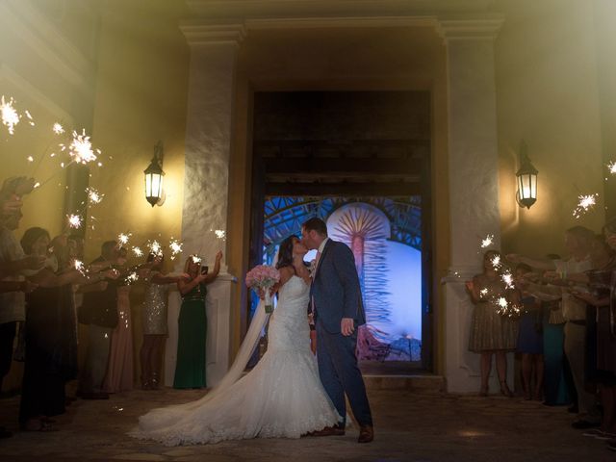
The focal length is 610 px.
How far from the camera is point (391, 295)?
67.8 ft

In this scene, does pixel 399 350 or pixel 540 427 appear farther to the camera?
pixel 399 350

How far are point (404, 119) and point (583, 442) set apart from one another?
7.48 m

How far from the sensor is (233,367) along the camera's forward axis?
17.2 ft

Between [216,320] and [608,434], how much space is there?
470 centimetres

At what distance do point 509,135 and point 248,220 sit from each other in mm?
3971

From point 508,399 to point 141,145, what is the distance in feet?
19.0

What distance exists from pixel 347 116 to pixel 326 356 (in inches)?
281

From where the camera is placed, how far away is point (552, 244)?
7.71m

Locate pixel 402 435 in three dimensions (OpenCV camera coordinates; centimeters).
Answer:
(74, 159, 477)

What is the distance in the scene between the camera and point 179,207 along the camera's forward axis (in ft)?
27.7

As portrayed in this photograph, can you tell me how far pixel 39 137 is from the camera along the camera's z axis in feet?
24.5

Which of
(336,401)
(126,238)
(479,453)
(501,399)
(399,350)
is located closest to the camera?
(479,453)

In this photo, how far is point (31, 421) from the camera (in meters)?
4.76

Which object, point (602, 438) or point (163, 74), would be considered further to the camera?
point (163, 74)

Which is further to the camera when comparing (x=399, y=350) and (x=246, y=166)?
(x=399, y=350)

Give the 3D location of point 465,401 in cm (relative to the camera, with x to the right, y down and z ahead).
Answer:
(176, 191, 686)

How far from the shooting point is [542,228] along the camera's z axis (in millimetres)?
7941

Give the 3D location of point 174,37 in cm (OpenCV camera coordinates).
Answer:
(-196, -285, 899)

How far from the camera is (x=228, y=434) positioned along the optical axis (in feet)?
14.8

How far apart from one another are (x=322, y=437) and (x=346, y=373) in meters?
0.53

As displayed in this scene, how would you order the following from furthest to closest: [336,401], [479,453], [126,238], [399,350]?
[399,350]
[126,238]
[336,401]
[479,453]

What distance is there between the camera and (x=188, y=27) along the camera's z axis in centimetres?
845
